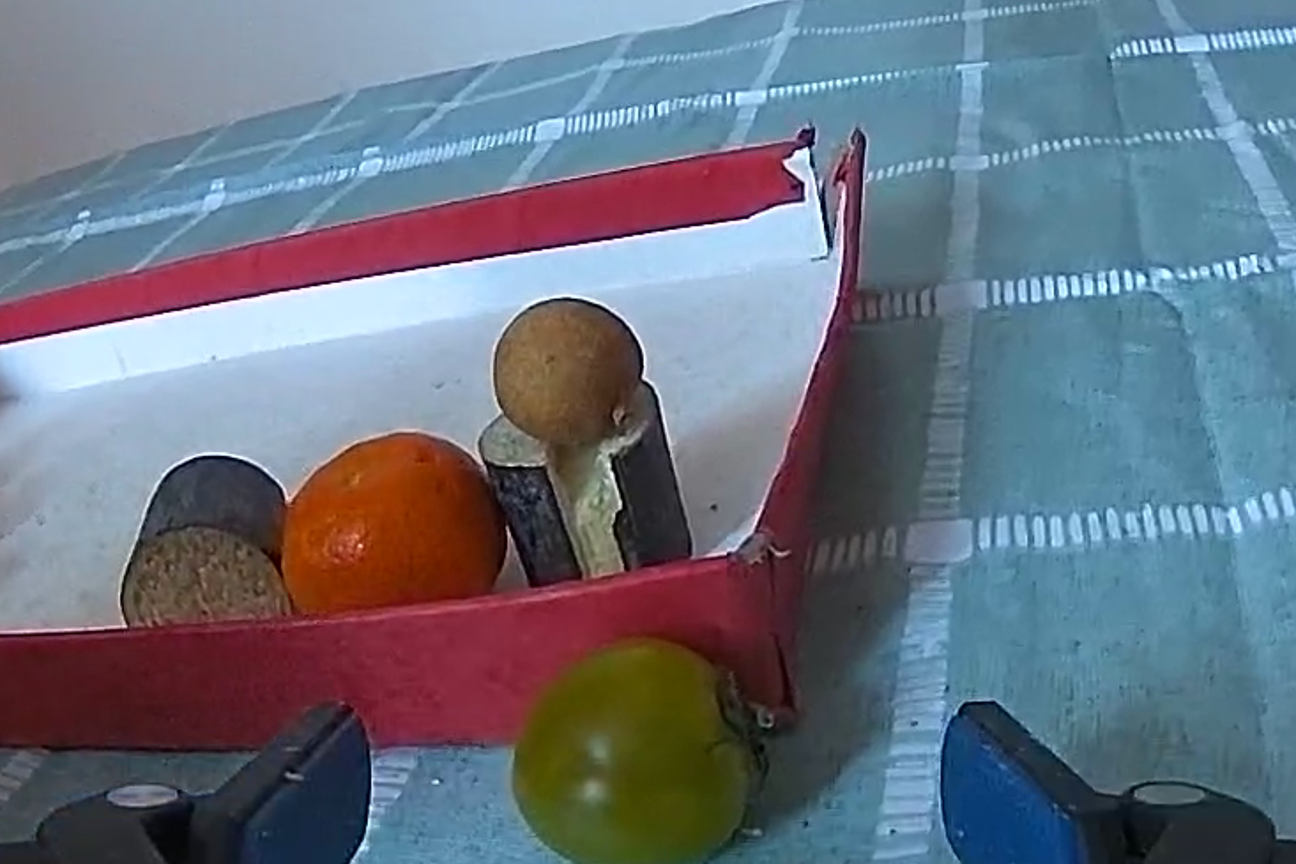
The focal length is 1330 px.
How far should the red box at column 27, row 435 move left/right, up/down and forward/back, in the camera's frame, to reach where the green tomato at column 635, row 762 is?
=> right by 7.9 inches, down by 1.6 inches and back by 8.7 inches
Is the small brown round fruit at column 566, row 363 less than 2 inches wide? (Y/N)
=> Y
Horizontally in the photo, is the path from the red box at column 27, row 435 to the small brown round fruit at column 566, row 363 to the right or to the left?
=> right
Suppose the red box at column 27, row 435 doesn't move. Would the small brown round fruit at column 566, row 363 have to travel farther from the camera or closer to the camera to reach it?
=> farther
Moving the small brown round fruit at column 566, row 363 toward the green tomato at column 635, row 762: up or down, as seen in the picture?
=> down
